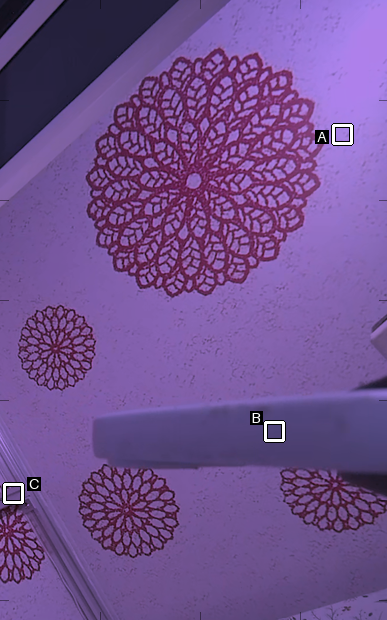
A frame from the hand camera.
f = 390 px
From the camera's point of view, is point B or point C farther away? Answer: point C
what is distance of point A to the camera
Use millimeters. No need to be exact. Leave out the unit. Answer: 782
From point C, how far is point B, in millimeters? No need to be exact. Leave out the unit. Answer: 819
